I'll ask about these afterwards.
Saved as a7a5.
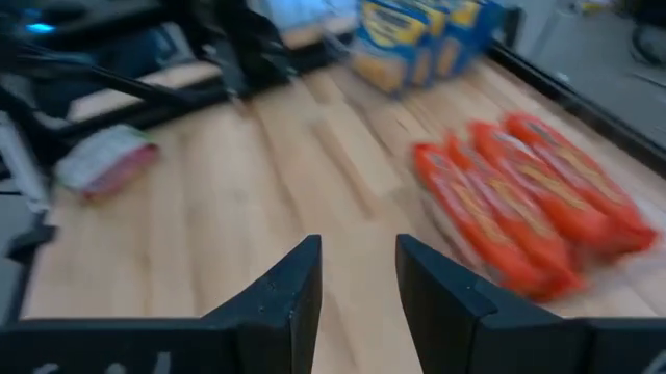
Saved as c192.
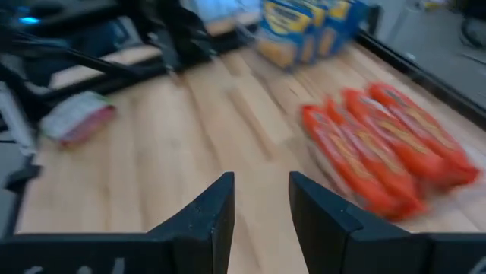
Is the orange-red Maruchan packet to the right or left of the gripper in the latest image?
Right.
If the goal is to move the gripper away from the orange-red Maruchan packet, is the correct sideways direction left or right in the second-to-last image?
Left.
